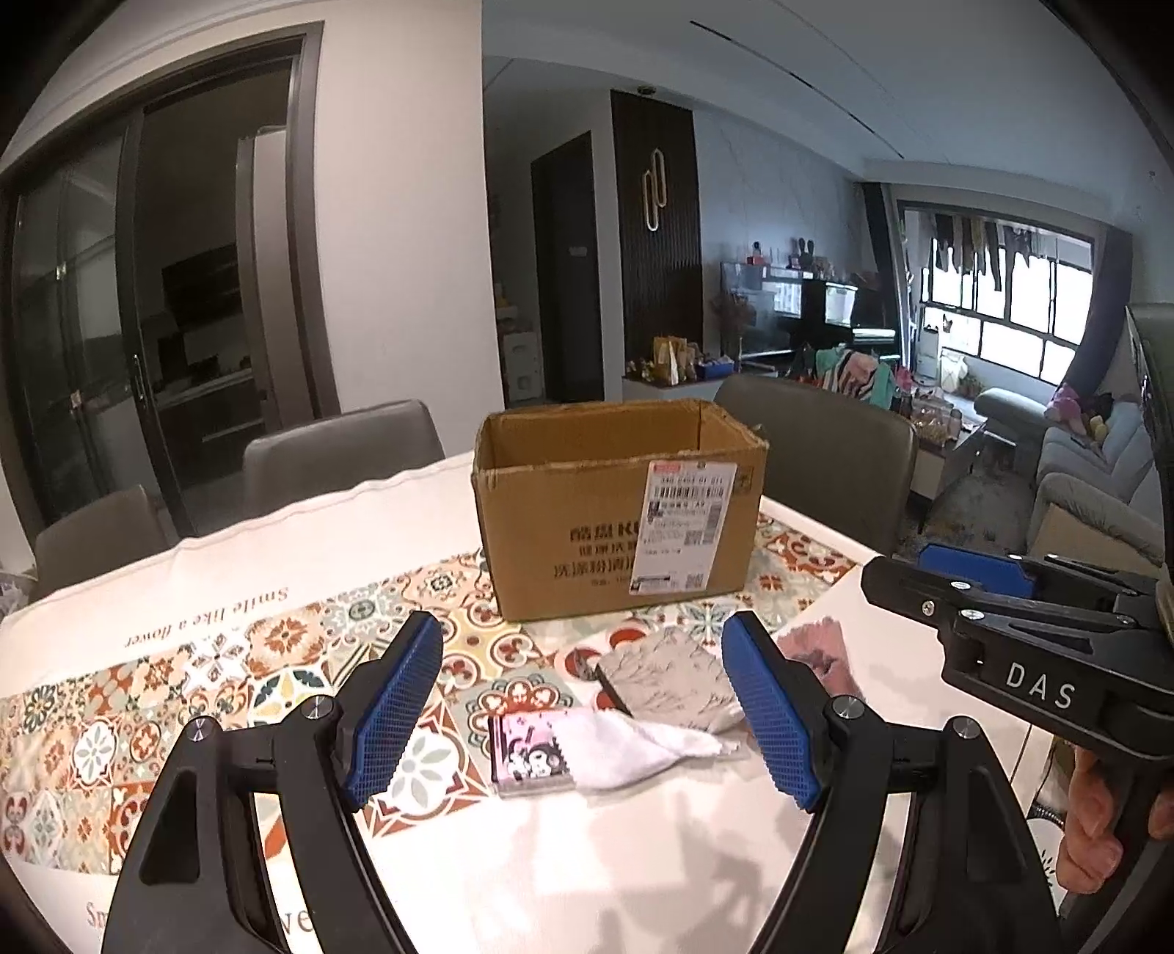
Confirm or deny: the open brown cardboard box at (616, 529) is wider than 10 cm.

yes

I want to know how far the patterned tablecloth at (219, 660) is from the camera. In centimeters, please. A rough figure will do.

33 cm

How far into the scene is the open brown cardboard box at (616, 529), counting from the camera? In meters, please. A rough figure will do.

0.36 m

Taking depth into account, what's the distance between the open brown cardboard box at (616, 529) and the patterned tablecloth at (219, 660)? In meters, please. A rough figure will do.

0.43 m

